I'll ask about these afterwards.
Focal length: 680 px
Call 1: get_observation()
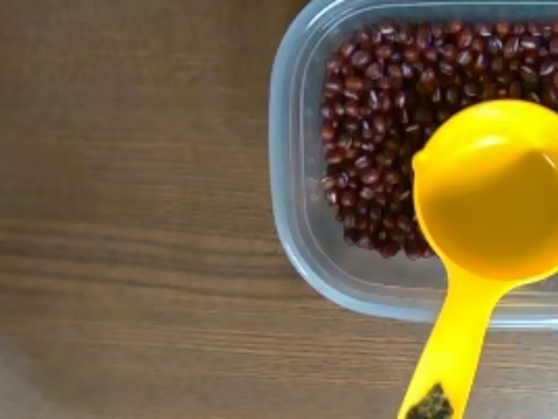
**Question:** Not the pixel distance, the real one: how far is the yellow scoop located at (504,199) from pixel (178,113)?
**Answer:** It comes to 15.7 centimetres.

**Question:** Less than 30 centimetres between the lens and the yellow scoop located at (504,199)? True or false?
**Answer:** true

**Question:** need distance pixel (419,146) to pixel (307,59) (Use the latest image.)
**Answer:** It comes to 5.7 centimetres.

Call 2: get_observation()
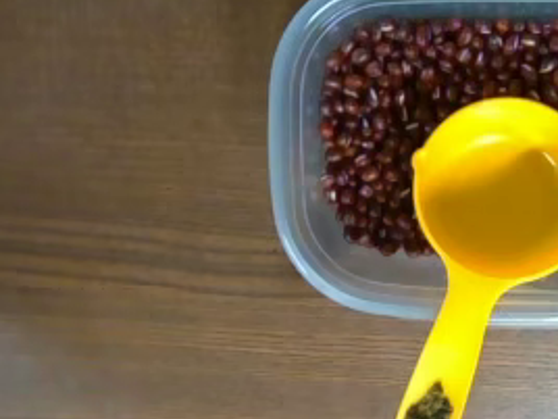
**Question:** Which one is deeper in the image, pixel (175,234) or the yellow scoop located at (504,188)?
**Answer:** Pixel (175,234) is further away.

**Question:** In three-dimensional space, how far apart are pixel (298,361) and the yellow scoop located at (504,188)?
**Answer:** The distance is about 14.1 centimetres.

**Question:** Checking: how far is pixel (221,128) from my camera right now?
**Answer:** Around 31.6 centimetres.

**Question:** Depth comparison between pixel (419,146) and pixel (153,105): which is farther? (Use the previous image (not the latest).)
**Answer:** Pixel (153,105) lies farther out.

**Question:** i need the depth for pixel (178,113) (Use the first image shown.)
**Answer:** Approximately 32.0 centimetres.

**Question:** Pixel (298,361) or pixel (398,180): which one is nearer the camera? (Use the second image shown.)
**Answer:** It looks like pixel (398,180) is nearer.

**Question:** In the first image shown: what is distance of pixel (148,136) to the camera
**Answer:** About 32.5 centimetres from the camera.

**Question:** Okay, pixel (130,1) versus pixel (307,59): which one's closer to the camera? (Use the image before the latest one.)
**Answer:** Pixel (307,59) is closer.

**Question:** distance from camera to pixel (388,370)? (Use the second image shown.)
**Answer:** It's 31.3 centimetres away.

